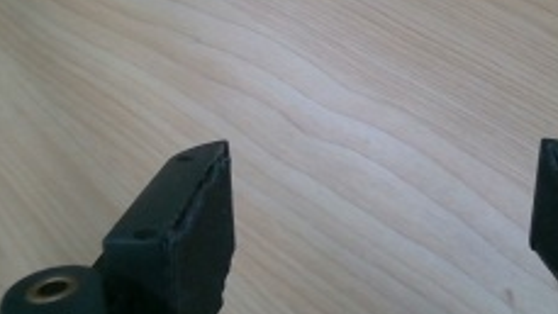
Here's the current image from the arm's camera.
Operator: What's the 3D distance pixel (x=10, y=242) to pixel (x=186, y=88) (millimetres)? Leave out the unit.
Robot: 86
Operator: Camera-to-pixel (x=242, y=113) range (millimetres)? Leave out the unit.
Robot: 216
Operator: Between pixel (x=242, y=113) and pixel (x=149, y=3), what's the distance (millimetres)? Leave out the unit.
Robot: 80
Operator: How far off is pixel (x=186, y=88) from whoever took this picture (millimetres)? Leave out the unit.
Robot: 226
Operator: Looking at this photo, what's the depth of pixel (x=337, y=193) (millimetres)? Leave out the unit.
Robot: 194
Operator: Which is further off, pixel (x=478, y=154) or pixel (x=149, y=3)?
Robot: pixel (x=149, y=3)
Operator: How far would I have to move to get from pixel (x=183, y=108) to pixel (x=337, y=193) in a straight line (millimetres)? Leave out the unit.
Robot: 74
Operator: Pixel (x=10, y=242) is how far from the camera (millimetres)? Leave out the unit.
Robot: 200
